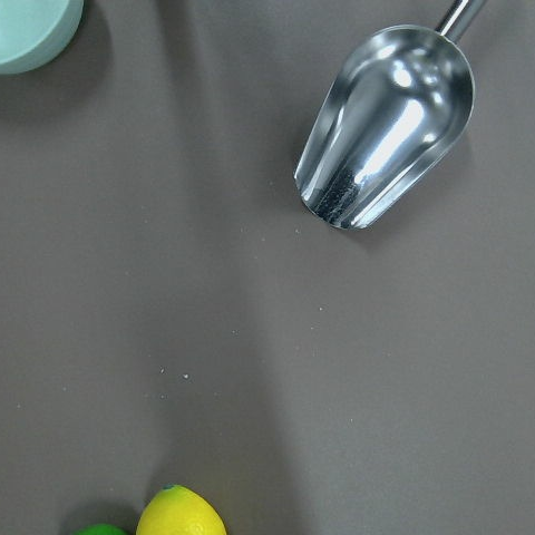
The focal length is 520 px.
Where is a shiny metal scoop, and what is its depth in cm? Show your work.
Location: (398, 106)
Edge pixels: (340, 73), (455, 139)
Size in pixels = sqrt((455 - 340)^2 + (139 - 73)^2) = 133 px
True size ≈ 9.4 cm
Distance from the camera = focal length * true size / size in pixels = 520 * 9.4 / 133 = 36.8 cm
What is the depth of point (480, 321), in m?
0.384
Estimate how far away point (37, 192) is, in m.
0.425
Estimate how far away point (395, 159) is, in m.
0.372
